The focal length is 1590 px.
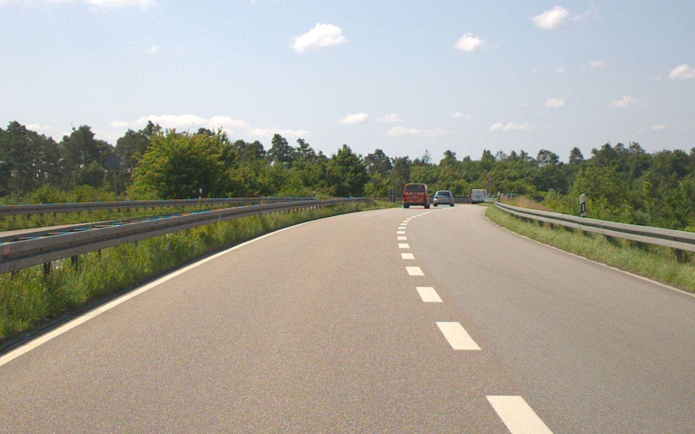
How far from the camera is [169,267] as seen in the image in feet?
85.6

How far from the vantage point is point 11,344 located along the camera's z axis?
14390 mm

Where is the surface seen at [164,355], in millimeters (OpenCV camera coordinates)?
(-1592, 1205, 13859)

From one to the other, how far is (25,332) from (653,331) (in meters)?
6.54

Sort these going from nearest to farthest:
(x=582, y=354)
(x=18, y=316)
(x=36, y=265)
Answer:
(x=582, y=354) < (x=18, y=316) < (x=36, y=265)

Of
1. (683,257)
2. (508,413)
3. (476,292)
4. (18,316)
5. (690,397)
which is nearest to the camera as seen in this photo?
(508,413)

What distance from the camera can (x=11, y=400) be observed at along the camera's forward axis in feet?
35.7

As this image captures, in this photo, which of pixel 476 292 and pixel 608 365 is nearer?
pixel 608 365

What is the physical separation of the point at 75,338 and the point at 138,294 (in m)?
5.97

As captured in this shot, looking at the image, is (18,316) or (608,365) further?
(18,316)

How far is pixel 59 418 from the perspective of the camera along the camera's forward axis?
401 inches

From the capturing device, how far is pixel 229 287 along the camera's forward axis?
74.4ft

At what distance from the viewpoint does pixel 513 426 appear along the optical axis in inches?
395

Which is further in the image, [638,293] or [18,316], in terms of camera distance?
[638,293]

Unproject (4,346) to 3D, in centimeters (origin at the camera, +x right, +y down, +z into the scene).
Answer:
(-303, 114, 1400)

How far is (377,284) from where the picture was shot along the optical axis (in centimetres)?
2377

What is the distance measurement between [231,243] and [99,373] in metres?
23.7

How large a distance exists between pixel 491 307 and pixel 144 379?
8.34m

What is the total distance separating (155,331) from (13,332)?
5.03ft

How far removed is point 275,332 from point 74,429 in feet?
21.0

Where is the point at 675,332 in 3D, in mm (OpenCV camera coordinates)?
(3467, 1210, 16876)

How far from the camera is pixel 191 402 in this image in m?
10.9

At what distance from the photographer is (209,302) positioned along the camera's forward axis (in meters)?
19.7
